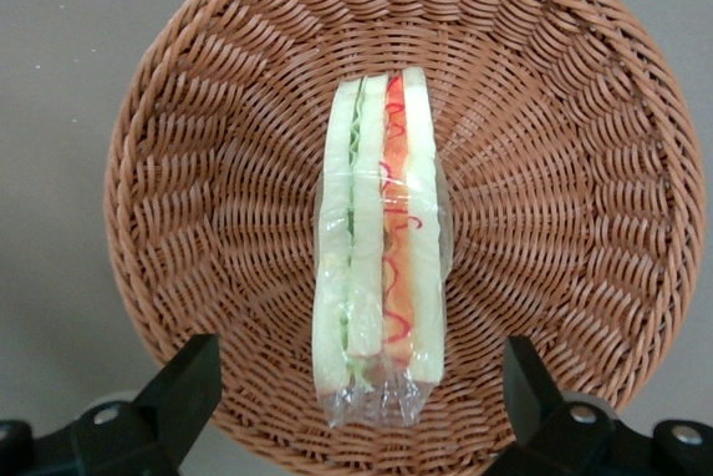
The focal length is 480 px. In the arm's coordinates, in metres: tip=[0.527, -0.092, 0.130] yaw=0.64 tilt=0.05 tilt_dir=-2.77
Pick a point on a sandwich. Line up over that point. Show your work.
Sandwich: at (378, 257)
Spot straight below the gripper: (367, 335)
Error right in the picture ≈ 0.003 m
Error up in the picture ≈ 0.023 m
Picture right, in the arm's axes = (cos(yaw), sin(yaw)) = (cos(0.64), sin(0.64)) = (0.802, 0.597)
Picture up, in the arm's axes = (-sin(yaw), cos(yaw)) = (-0.597, 0.802)
Move = error right × picture right + error up × picture up = 0.003 × (0.802, 0.597) + 0.023 × (-0.597, 0.802) = (-0.011, 0.020) m
Target = tip + move = (0.527, -0.092) + (-0.011, 0.020) = (0.516, -0.072) m
Length of the move = √((-0.011)² + 0.020²) = 0.023 m
Lined up before moving (within 0.02 m)? 0.023 ≥ 0.02, so no
